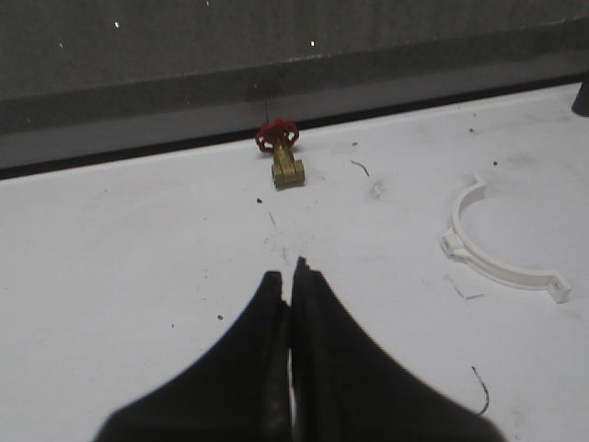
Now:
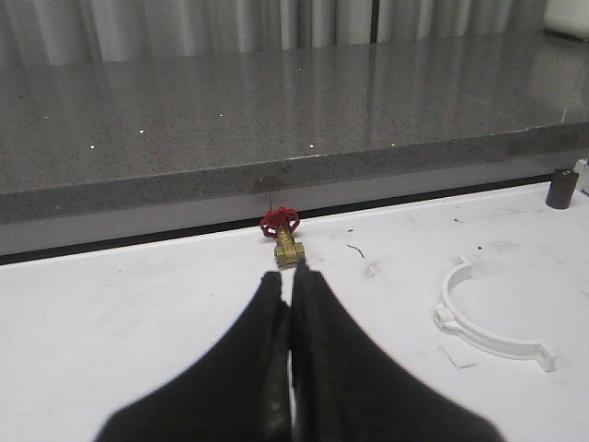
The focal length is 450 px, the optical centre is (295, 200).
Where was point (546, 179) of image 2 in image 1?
[575, 79]
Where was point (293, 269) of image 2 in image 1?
[291, 188]
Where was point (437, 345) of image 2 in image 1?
[444, 274]
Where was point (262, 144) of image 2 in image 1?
[256, 41]
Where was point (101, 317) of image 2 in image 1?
[88, 242]
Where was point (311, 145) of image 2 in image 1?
[312, 42]
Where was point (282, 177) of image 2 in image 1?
[279, 82]
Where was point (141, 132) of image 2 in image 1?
[116, 25]
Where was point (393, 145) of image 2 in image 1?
[407, 42]
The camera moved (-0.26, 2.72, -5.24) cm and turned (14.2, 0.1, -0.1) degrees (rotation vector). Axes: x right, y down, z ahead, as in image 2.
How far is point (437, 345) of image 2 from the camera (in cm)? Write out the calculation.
Same point in image 1: (444, 274)
Lens distortion: small
With the camera's turn undone = (444, 274) rotated by (-14.2, -0.1, 0.1) degrees = (454, 396)
Shift in y = 396 - 345 = 51 px
Pixels from centre = 396 - 200 = 196 px
Depth = (focal length × move down - pixels from centre × move ahead) / shift = (450 × 2.72 - 196 × (-5.24)) / 51 = (1224 - (-1027.04)) / 51 = 2251.04 / 51 = 44.1 cm
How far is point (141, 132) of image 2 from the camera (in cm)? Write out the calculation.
Same point in image 1: (116, 25)
Lens distortion: small
With the camera's turn undone = (116, 25) rotated by (-14.2, -0.1, 0.1) degrees = (126, 144)
Shift in x = 126 - 141 = -15 px
Pixels from centre = 126 - 295 = -169 px
Depth = (focal length × move right - pixels from centre × move ahead) / shift = (450 × (-0.26) - (-169) × (-5.24)) / (-15) = (-117 - 885.56) / (-15) = -1002.56 / (-15) = 66.8 cm
